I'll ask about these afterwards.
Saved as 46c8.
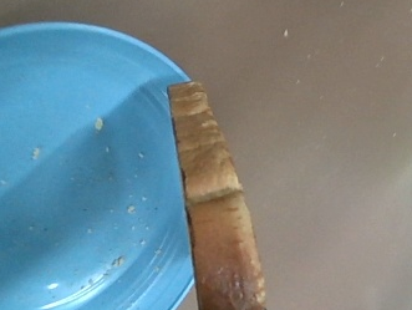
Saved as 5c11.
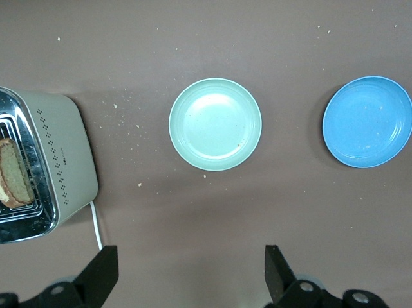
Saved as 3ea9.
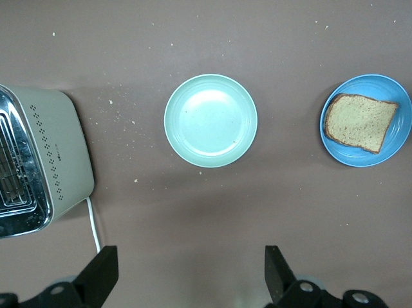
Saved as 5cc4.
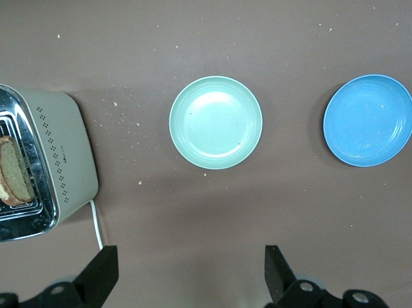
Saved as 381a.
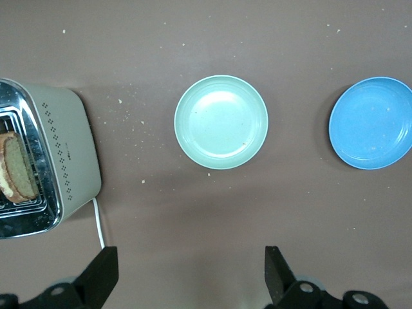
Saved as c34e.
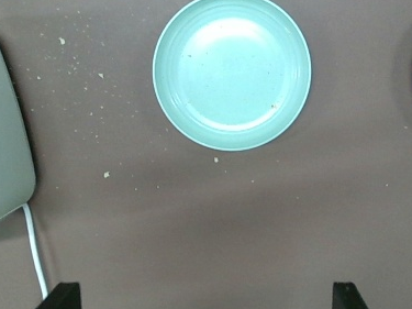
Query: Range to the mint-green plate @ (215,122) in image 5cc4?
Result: It's roughly 54.6 cm from the lens.
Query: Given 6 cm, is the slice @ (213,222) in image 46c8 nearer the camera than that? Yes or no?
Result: no
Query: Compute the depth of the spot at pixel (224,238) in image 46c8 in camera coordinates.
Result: Maybe 12.2 cm.
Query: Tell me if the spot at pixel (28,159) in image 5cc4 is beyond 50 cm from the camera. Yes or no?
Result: no
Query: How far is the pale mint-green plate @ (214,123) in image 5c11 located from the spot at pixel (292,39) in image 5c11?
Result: They're about 24.0 cm apart.
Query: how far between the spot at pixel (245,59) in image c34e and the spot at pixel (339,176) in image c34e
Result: Somewhere around 20.2 cm.
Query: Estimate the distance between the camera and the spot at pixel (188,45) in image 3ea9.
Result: About 52.2 cm.
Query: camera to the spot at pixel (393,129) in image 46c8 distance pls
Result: Maybe 48.1 cm.
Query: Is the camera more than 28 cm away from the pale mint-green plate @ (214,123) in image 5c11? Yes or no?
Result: yes
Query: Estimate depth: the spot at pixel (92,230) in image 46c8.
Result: I'd estimate 29.2 cm.
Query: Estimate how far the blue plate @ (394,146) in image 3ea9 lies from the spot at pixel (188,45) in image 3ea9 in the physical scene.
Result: Around 50.2 cm, point to point.
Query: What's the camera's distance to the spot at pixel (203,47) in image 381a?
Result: Close to 52.0 cm.
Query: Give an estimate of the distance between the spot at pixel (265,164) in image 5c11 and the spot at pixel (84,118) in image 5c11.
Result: Somewhere around 41.8 cm.
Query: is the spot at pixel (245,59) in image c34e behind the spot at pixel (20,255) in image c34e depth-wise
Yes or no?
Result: no
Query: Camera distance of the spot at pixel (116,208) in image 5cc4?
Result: Roughly 58.4 cm.
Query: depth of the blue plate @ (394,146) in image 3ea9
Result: Roughly 55.0 cm.
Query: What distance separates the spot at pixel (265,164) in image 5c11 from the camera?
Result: Close to 56.9 cm.
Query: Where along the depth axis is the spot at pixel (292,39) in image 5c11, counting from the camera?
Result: Estimated at 52.5 cm.
